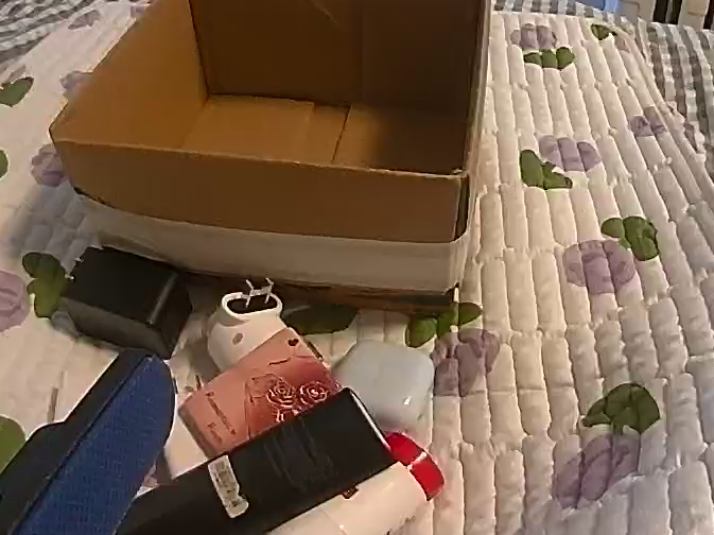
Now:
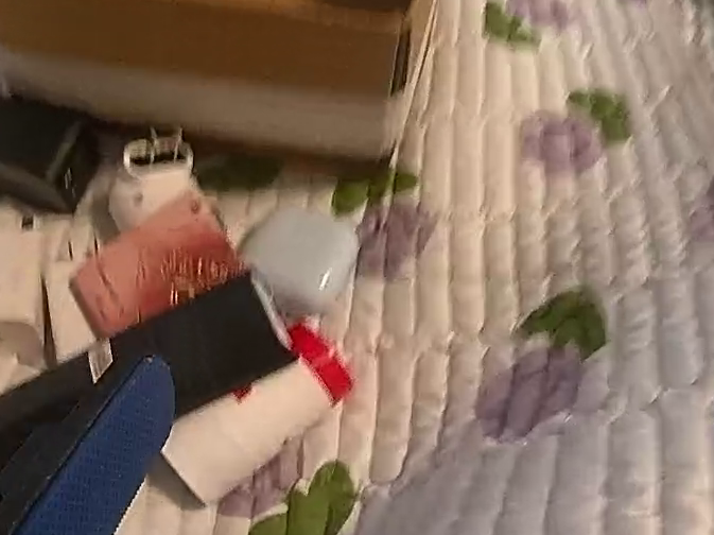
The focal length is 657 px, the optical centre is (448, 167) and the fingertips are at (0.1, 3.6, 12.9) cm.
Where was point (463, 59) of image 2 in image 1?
[506, 204]
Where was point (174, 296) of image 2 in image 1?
[280, 416]
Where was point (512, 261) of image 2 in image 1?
[570, 369]
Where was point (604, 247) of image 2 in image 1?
[647, 346]
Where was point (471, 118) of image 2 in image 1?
[521, 254]
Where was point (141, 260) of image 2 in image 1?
[248, 389]
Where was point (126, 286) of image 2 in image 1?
[236, 411]
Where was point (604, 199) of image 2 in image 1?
[643, 306]
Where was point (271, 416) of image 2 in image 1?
[375, 513]
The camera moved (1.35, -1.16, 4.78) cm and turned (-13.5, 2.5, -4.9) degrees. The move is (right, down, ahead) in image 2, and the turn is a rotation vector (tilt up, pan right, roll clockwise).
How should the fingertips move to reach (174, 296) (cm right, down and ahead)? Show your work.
Same point in image 1: (280, 416)
Lens distortion: too large to triangulate
Depth by eye ≈ 23.2 cm
Right of the camera ≈ -10.5 cm
Down from the camera ≈ 4.9 cm
From the fingertips = (right, down, depth) − fingertips = (-10.5, 4.9, 23.2) − (0.1, 3.6, 12.9) = (-10.6, 1.3, 10.3) cm
Between the fingers? no
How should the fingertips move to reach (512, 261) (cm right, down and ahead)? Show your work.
Same point in image 1: (570, 369)
Lens distortion: too large to triangulate
Depth by eye ≈ 27.8 cm
Right of the camera = (x − centre x) × depth ÷ focal length = (512 − 448) × 27.8 ÷ 657 = 2.7 cm
Down from the camera = (y − centre y) × depth ÷ focal length = (261 − 167) × 27.8 ÷ 657 = 4.0 cm
From the fingertips = (right, down, depth) − fingertips = (2.7, 4.0, 27.8) − (0.1, 3.6, 12.9) = (2.6, 0.4, 14.9) cm
Between the fingers? no
